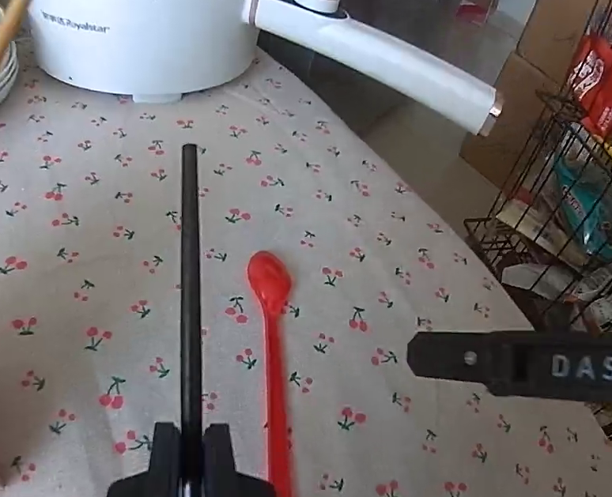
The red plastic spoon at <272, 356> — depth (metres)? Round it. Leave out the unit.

0.26

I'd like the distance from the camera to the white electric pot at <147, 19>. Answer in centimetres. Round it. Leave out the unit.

32

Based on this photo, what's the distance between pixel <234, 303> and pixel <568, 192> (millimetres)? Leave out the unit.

354

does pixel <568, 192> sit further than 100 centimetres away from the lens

no

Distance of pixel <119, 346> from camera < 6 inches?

no

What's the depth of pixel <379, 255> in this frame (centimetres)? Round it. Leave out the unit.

34

